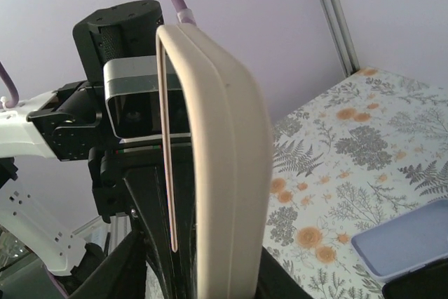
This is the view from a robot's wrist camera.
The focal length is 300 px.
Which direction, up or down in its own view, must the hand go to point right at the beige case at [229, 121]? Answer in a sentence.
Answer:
In the gripper's camera frame, the direction toward the beige case is up.
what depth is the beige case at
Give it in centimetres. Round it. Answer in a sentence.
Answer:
The range from the camera to the beige case is 5 cm.
